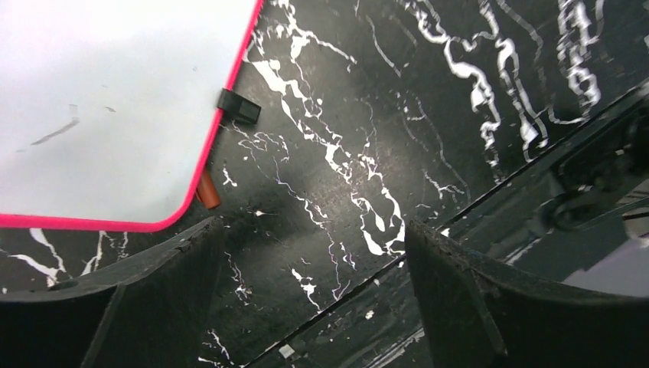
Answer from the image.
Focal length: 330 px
Q1. Camera-to-whiteboard @ column 115, row 100 range?
a) 25.9 inches
b) 3.1 inches
c) 12.7 inches
d) 6.2 inches
A1. d) 6.2 inches

Q2. Camera-to-spot at pixel column 272, row 243 range?
a) 48.5 inches
b) 10.2 inches
c) 4.7 inches
d) 22.2 inches
A2. b) 10.2 inches

Q3. Camera-to-spot at pixel column 264, row 265 range?
a) 15.4 inches
b) 10.2 inches
c) 23.2 inches
A3. b) 10.2 inches

Q4. Camera-to-spot at pixel column 504, row 199 range?
a) 23.2 inches
b) 11.8 inches
A4. b) 11.8 inches

Q5. Camera-to-spot at pixel column 236, row 104 range?
a) 35.8 inches
b) 74.2 inches
c) 8.4 inches
d) 17.3 inches
A5. c) 8.4 inches

Q6. Camera-to-spot at pixel column 143, row 154 range?
a) 24.9 inches
b) 3.8 inches
c) 7.1 inches
d) 13.3 inches
A6. c) 7.1 inches

